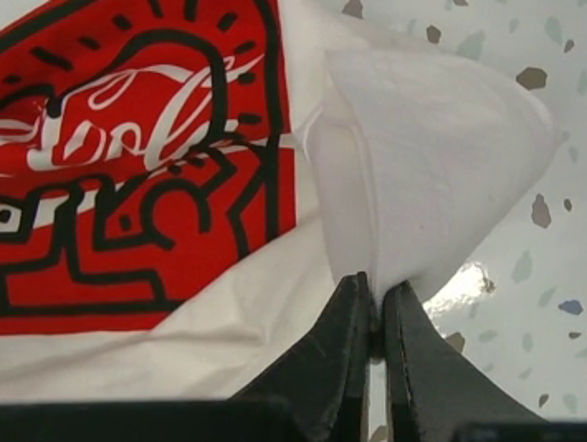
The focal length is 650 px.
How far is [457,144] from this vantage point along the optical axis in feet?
0.60

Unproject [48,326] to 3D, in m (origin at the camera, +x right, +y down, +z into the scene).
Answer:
(-0.136, 0.059, 0.386)

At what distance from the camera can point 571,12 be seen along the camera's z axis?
370mm

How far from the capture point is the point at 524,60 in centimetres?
37.2

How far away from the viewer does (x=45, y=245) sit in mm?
382

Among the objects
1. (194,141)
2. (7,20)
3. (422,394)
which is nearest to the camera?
(422,394)

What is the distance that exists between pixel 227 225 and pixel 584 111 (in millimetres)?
224

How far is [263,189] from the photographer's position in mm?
377

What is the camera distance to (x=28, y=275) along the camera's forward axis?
384 millimetres

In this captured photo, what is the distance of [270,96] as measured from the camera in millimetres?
323

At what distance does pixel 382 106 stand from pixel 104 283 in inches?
9.71

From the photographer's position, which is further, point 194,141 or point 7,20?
point 7,20

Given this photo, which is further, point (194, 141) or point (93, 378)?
point (93, 378)

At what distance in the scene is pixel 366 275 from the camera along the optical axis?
0.15 m

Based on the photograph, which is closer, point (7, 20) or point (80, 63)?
point (80, 63)

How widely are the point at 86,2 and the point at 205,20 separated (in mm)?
55

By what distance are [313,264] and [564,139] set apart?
169mm

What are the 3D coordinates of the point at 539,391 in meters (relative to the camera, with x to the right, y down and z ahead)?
(0.154, 0.107, 0.390)

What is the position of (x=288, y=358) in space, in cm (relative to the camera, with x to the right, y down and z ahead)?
(-0.1, 2.0, 9.7)

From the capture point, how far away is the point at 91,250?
0.38 m

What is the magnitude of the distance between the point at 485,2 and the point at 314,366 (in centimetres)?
33.3

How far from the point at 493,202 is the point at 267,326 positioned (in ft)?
0.75

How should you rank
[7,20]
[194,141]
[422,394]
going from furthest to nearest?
[7,20], [194,141], [422,394]
